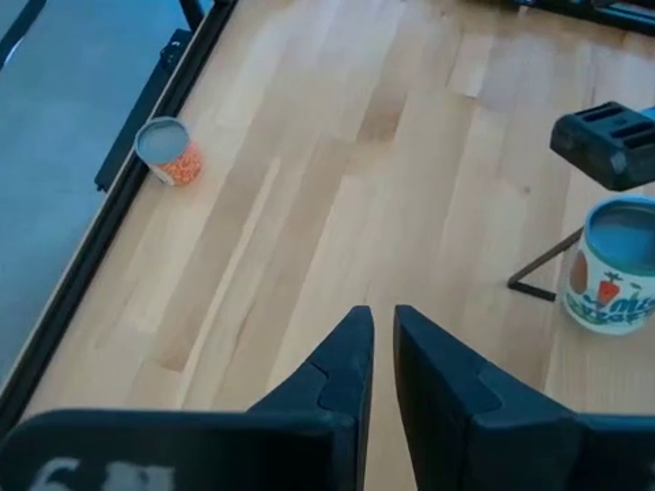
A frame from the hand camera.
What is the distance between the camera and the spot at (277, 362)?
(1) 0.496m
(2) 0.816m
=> (1)
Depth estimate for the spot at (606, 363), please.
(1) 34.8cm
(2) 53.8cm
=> (1)
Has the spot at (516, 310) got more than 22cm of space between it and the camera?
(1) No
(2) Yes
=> (2)
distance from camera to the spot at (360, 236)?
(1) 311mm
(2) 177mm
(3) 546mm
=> (3)
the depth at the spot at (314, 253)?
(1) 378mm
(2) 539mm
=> (2)
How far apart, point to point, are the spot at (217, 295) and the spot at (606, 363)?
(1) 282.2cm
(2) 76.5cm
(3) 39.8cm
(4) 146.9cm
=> (3)
